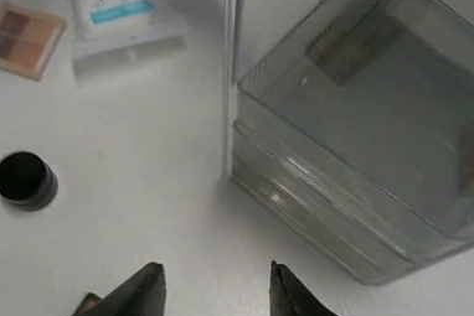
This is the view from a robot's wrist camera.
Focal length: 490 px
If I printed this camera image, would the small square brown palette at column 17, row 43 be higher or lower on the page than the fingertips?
higher

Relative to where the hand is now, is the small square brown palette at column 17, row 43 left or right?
left

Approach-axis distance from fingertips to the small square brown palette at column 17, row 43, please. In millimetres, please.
about 355 mm

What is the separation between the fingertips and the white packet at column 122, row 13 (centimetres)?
about 38.6 cm

